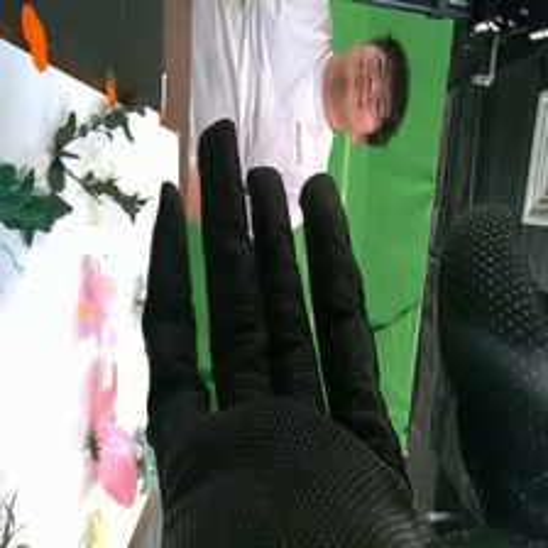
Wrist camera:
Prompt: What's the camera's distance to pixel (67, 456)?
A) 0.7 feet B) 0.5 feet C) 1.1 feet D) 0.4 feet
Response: A

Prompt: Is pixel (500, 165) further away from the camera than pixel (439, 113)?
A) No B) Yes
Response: B

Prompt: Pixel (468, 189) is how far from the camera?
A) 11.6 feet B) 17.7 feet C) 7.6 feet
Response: C

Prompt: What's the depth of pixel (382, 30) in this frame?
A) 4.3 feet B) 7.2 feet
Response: A

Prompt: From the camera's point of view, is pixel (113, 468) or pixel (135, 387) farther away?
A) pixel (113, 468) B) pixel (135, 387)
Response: B

